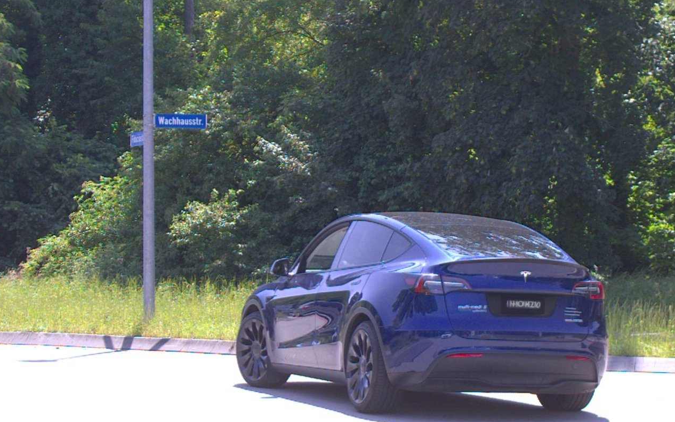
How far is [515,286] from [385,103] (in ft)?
77.6

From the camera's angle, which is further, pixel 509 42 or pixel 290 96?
pixel 290 96

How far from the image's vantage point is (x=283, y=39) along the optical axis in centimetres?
4381

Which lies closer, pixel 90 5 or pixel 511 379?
pixel 511 379

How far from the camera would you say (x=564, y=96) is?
113ft

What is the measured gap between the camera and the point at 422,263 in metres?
14.0

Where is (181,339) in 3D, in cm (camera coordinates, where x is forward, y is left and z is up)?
(2438, 209, -171)

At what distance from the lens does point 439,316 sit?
13.4 m

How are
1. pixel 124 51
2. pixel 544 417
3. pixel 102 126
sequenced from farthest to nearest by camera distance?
pixel 102 126, pixel 124 51, pixel 544 417

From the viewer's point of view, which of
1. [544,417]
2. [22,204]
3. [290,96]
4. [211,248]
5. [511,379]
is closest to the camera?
[511,379]

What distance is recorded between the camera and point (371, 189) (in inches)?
1473

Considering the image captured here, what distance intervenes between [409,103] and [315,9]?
5.43 m

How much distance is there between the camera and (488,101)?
3451 cm

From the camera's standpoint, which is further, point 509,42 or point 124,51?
point 124,51

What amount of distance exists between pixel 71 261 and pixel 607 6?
13.3 meters

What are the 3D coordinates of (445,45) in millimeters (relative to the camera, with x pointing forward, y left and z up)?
(35476, -2092, 3186)

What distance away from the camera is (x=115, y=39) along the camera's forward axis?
53.9 metres

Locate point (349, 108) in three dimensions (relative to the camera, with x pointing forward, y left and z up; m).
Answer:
(38.15, -0.25, 2.12)

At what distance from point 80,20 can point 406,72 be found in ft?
68.1

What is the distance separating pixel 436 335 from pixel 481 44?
22.3 metres

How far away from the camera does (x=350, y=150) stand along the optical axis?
123ft

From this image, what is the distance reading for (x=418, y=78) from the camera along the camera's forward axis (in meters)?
36.4

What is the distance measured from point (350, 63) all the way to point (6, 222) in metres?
13.4
